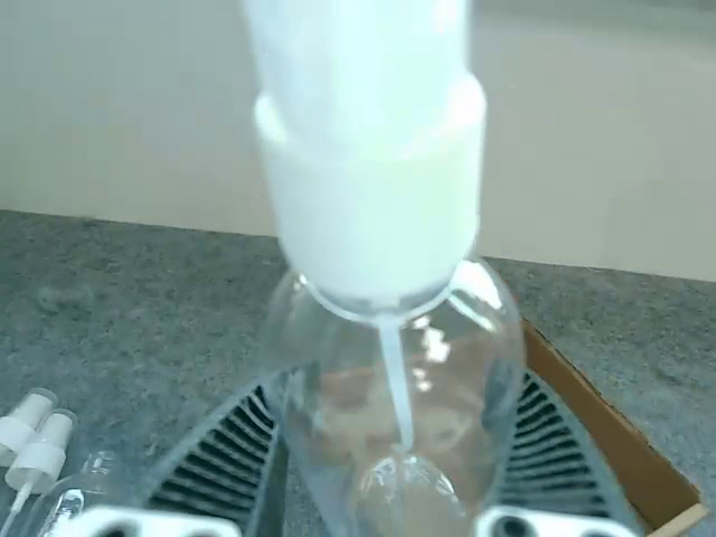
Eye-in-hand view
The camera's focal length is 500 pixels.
How far is the surface at [85, 176] from me, looking through this camera? -> I'd say 44.4 cm.
How far is the surface at [77, 481] from me, looking through this camera? -> 26.9 cm.
Estimate how far from the lens the surface at [653, 493] is. -> I'd say 26.8 cm.
